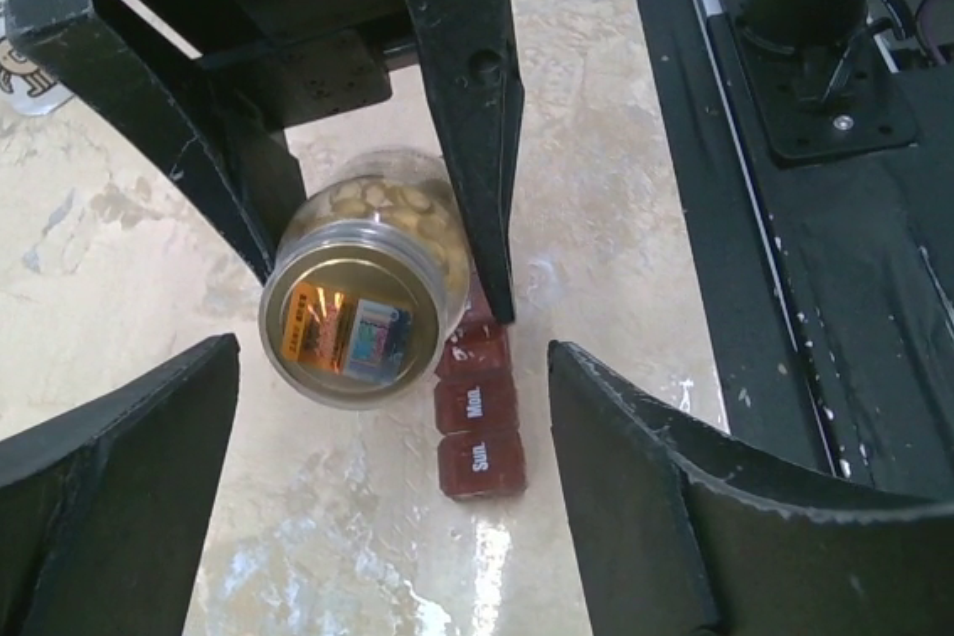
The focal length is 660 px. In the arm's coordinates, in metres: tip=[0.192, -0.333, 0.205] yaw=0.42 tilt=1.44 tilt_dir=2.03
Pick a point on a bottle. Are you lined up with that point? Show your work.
Bottle: at (367, 290)
Going straight down, the gripper lands at: (391, 360)
Gap right in the picture ≈ 0.003 m
Gap up in the picture ≈ 0.006 m
Picture right, in the arm's axes = (cos(yaw), sin(yaw)) = (cos(0.42), sin(0.42)) = (0.913, 0.408)
Picture up, in the arm's axes = (-sin(yaw), cos(yaw)) = (-0.408, 0.913)
Move = gap right × picture right + gap up × picture up = 0.003 × (0.913, 0.408) + 0.006 × (-0.408, 0.913) = (0.000, 0.007) m
New position = tip + move = (0.192, -0.333) + (0.000, 0.007) = (0.192, -0.326) m
Distance to move = √(0.000² + 0.007²) = 0.007 m
Lined up (within 0.02 m)? 0.007 < 0.02, so yes
